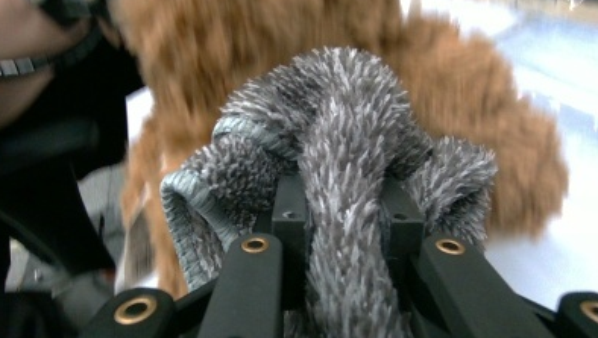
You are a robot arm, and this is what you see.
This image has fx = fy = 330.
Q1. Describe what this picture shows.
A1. A black gripper is pinching a fuzzy grey cloth with pale edging, in front of a fluffy brown item on a white surface, with part of a person at the left.

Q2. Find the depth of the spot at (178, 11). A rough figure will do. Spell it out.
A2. fifteen centimetres

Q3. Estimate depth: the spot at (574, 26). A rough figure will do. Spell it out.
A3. thirty-four centimetres

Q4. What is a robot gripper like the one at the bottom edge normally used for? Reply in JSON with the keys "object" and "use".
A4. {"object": "gripper", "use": "grasping and holding things"}

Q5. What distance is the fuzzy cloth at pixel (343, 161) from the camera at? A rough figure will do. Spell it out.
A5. nine centimetres

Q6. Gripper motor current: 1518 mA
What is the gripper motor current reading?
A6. The gripper motor current is 1518 mA.

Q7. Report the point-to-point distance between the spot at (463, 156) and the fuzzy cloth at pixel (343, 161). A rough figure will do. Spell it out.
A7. five centimetres

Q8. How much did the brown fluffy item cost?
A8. Can't tell from the photo.

